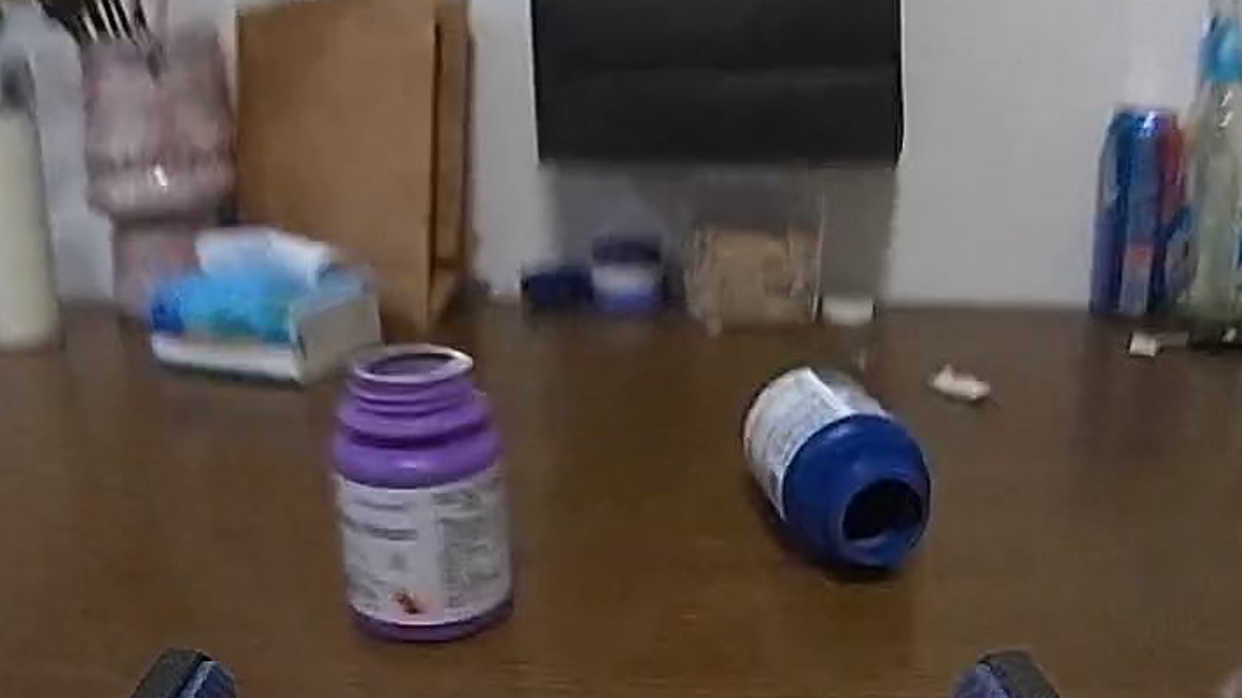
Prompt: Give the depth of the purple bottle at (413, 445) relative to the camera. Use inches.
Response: ~14.4 in

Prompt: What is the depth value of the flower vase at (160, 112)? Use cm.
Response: ~79.8 cm

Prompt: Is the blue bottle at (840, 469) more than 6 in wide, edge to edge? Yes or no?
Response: no

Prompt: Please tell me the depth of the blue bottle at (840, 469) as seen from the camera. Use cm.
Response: ~40.8 cm

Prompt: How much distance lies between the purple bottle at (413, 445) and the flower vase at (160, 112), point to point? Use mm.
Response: ~564 mm

